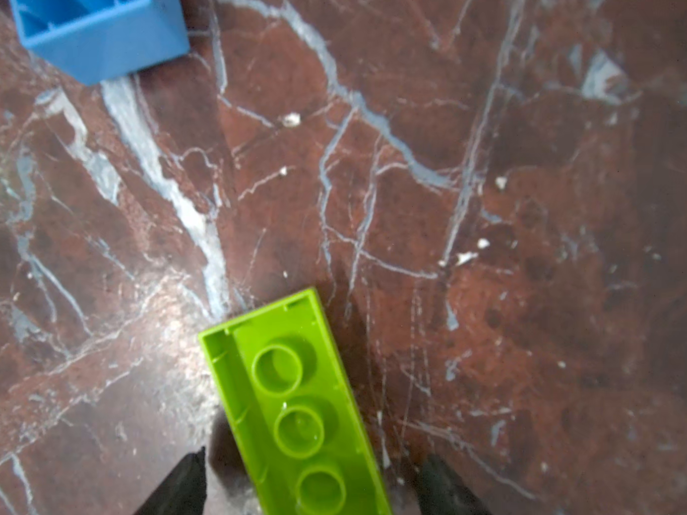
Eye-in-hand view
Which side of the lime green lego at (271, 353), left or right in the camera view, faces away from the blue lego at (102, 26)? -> right
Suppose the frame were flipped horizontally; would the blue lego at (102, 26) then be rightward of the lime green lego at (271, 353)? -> yes
